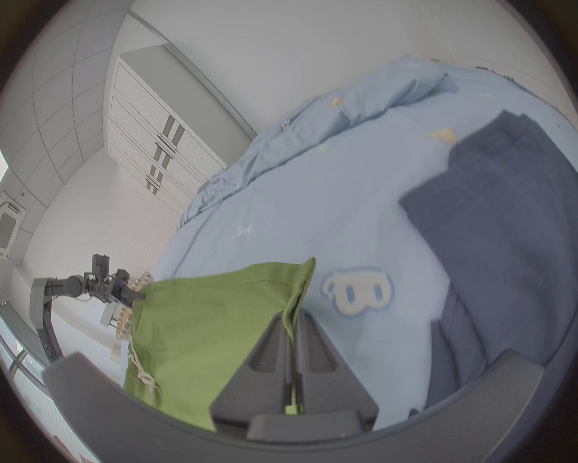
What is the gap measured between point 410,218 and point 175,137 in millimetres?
1559

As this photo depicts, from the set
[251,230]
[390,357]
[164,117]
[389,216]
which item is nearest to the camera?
[390,357]

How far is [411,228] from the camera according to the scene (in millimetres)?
102

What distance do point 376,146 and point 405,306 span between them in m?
0.212

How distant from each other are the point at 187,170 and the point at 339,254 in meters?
1.652

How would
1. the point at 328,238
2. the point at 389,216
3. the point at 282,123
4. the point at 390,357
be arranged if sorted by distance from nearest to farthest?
the point at 390,357, the point at 389,216, the point at 328,238, the point at 282,123

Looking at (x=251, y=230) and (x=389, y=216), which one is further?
(x=251, y=230)

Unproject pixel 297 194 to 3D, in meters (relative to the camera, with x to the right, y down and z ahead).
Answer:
(0.015, -0.060, 0.243)

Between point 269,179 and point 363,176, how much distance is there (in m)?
0.251

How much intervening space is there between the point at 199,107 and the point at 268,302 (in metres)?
1.561

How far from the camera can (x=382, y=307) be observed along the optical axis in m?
0.086

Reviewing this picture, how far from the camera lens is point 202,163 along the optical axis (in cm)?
118.1

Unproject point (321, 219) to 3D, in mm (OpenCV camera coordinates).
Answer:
(38, -14, 172)

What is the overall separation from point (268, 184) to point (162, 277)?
1.926 feet

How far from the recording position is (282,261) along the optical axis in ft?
0.558

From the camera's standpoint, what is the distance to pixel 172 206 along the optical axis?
75.02 inches

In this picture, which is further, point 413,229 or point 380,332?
point 413,229

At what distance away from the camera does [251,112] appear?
1211 millimetres

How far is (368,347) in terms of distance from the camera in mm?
77

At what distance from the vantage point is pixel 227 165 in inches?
45.34

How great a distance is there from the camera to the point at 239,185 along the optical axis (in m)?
0.490

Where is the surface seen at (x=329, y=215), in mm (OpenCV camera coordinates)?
(46, -19, 170)

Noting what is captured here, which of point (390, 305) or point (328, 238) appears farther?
point (328, 238)
